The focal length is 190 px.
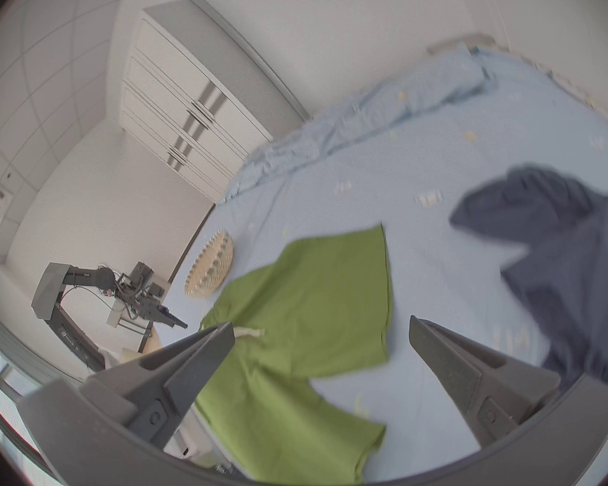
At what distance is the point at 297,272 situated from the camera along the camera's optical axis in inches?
15.77

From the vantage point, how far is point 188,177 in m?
2.08

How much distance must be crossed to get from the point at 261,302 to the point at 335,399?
25.4 centimetres

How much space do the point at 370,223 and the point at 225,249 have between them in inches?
17.57

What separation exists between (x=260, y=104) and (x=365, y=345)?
5.262ft

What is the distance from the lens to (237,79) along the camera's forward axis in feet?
3.50

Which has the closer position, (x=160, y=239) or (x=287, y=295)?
(x=287, y=295)

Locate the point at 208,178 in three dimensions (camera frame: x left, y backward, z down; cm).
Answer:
(110.9, -198.8, -72.8)

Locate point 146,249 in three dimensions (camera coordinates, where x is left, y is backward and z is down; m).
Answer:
(2.498, -2.504, 0.130)

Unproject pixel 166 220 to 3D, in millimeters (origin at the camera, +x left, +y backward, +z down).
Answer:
(2283, -2741, -343)

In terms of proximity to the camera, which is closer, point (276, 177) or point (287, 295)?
point (287, 295)

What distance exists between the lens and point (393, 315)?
241 millimetres

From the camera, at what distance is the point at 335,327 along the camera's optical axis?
11.12 inches

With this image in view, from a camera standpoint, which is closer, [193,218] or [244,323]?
[244,323]

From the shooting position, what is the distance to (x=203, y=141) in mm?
1496

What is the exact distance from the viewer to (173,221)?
2826 mm

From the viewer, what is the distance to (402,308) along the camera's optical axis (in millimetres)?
238

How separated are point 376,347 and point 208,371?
208 millimetres

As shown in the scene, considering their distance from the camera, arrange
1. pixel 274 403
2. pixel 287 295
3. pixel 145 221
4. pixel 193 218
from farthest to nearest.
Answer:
pixel 193 218 > pixel 145 221 > pixel 287 295 > pixel 274 403

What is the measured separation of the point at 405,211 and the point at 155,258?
3472mm

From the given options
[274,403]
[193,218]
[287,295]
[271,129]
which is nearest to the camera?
[274,403]

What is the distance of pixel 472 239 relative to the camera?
0.701 feet

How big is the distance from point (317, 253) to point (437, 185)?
0.28m
